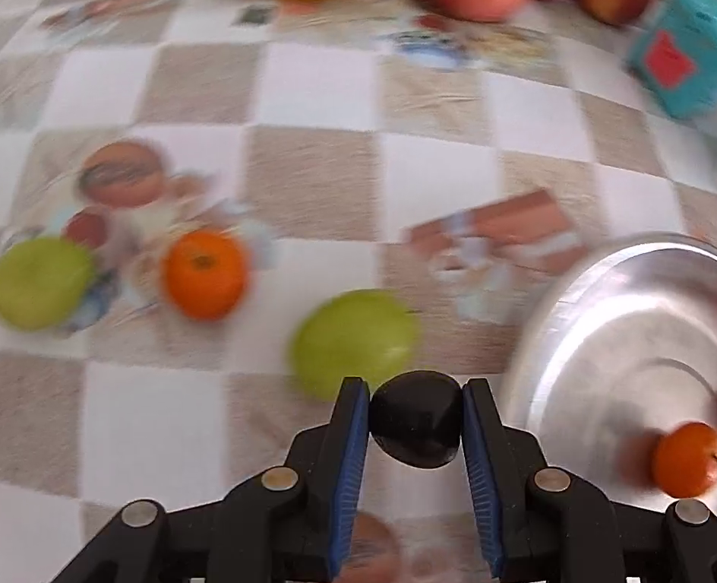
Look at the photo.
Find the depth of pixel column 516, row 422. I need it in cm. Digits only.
16.5

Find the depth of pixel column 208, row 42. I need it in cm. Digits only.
24.1

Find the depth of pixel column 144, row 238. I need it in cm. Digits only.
20.3

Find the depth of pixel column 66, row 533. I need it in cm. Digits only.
15.4

